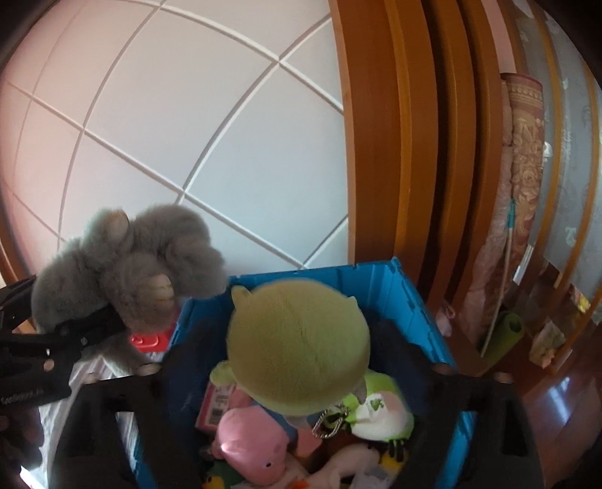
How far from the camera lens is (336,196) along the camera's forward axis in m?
0.658

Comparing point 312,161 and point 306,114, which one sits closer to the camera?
point 306,114

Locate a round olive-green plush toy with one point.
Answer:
(297, 345)

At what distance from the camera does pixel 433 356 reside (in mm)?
269

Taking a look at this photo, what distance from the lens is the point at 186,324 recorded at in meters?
0.354

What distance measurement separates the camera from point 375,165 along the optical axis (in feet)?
1.707

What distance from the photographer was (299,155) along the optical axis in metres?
0.580

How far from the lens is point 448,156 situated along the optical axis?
517 millimetres

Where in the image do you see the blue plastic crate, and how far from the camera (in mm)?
[391,289], 450 mm

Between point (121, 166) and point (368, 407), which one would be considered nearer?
point (368, 407)

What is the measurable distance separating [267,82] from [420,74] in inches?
14.75

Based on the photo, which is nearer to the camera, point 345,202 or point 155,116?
point 155,116

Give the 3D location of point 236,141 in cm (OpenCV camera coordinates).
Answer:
(-15.7, -29.6, 53.2)

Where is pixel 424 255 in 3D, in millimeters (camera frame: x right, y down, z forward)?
(400, -5, 667)

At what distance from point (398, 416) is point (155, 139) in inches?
30.31

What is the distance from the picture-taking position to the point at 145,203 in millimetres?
565

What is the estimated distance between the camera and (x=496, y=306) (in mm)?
792

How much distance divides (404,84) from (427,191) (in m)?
0.288

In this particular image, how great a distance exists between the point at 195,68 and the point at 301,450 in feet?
2.614
